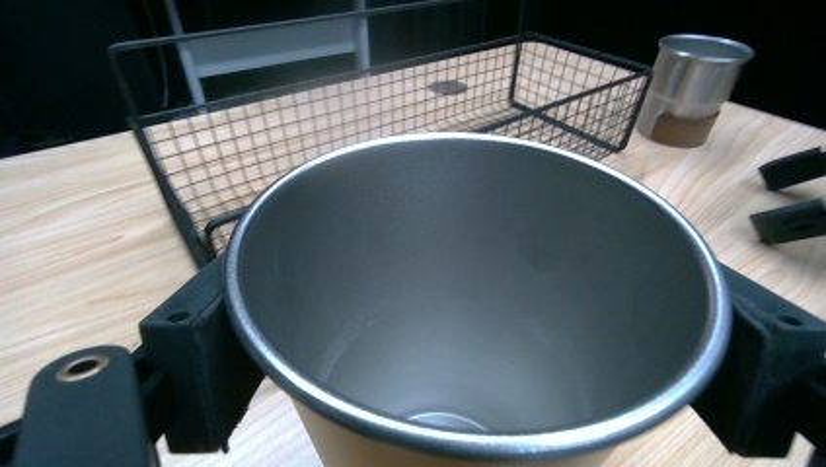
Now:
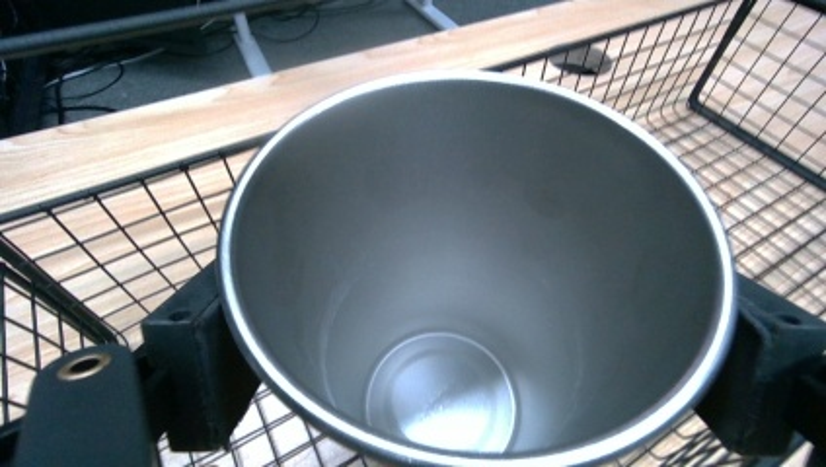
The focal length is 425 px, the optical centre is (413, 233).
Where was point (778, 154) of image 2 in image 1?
[553, 120]
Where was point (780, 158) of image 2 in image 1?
[554, 122]
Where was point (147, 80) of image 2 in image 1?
hidden
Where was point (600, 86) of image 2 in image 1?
[460, 100]
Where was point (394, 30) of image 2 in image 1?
hidden
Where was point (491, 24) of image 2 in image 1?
[392, 73]
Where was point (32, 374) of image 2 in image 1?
[129, 227]
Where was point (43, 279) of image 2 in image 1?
[154, 155]
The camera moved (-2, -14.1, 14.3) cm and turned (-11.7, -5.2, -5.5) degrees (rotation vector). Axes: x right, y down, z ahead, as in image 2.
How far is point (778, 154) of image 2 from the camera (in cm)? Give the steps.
In image 1: (553, 120)
Lens distortion: small
With the camera's turn undone = (553, 120) rotated by (11.7, 5.2, 5.5) degrees = (626, 32)
Shift in x = 626 - 778 = -152 px
Pixels from centre = 626 - 413 = 213 px
Depth = (focal length × move right - pixels from centre × move ahead) / shift = (425 × (-2) - 213 × 14.3) / (-152) = (-850 - 3045.9) / (-152) = -3895.9 / (-152) = 25.6 cm
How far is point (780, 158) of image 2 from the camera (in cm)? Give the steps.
In image 1: (554, 122)
Lens distortion: small
With the camera's turn undone = (554, 122) rotated by (11.7, 5.2, 5.5) degrees = (627, 35)
Shift in x = 627 - 780 = -153 px
Pixels from centre = 627 - 413 = 214 px
Depth = (focal length × move right - pixels from centre × move ahead) / shift = (425 × (-2) - 214 × 14.3) / (-153) = (-850 - 3060.2) / (-153) = -3910.2 / (-153) = 25.6 cm
